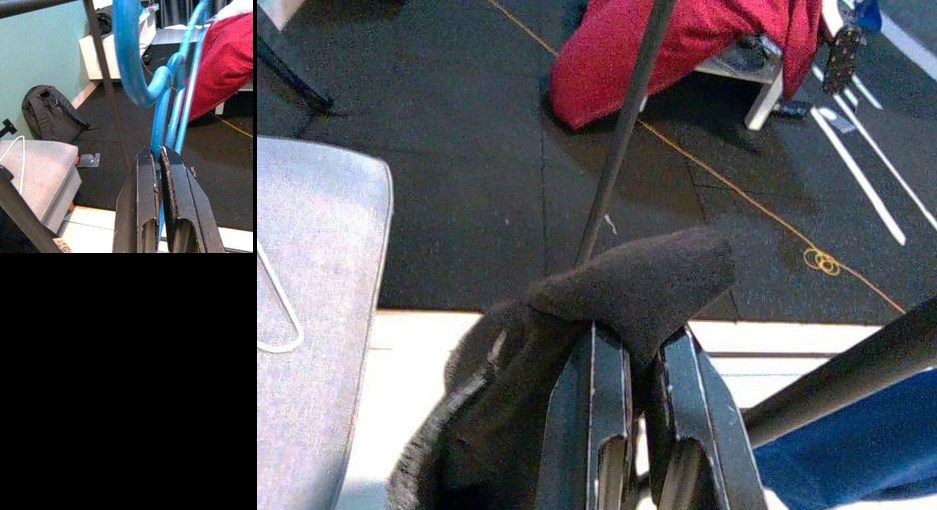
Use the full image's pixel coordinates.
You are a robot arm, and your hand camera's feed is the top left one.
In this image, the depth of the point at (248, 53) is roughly 102.3cm.
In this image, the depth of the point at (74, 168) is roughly 88.9cm.
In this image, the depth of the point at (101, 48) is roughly 44.1cm.
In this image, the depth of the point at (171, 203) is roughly 7.1cm.
